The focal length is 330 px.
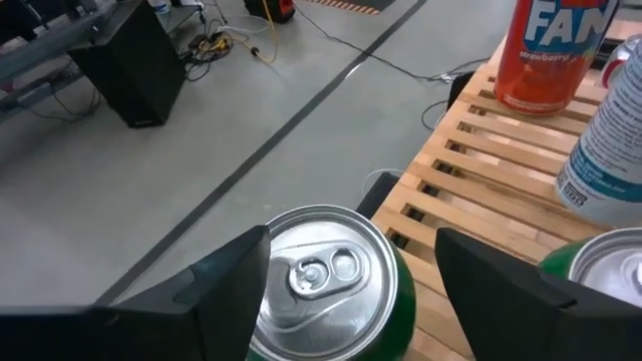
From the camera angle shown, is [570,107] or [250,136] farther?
[250,136]

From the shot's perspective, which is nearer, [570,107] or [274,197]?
[570,107]

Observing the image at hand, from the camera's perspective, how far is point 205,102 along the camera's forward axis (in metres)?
2.158

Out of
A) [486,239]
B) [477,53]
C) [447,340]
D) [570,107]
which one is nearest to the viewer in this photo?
[447,340]

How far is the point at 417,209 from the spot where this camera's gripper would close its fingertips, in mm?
160

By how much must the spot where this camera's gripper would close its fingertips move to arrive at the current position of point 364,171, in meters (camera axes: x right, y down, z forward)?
(0.187, -0.075, 1.469)

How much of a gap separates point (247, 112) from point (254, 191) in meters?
0.636

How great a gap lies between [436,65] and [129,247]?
6.518 feet

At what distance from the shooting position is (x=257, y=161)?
5.677ft

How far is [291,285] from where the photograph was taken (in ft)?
0.329

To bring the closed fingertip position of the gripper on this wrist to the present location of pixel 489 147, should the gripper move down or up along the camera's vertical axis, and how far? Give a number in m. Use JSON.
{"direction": "up", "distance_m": 0.050}

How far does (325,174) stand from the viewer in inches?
63.20

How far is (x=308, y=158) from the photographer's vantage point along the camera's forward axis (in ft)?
5.549

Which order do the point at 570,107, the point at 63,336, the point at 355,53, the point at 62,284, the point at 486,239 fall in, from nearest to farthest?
1. the point at 63,336
2. the point at 486,239
3. the point at 570,107
4. the point at 62,284
5. the point at 355,53

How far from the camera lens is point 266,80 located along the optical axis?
220.5 centimetres

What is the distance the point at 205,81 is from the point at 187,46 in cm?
63.8

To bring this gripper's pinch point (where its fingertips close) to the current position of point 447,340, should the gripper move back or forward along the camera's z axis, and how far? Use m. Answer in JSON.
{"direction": "forward", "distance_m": 0.084}

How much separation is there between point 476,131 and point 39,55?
245.1 centimetres

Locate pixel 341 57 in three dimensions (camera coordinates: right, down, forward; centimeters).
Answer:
(12.2, -86.9, 223.6)

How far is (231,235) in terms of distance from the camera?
4.819 ft

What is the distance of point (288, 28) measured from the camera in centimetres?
262.2

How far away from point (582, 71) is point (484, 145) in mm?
91

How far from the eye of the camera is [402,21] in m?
2.406

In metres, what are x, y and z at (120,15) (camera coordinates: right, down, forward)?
(-1.167, -0.966, 1.847)

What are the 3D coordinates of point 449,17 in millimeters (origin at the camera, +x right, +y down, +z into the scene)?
(917, -1209, 2345)

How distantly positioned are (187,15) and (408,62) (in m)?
2.040

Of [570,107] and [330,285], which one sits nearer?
[330,285]
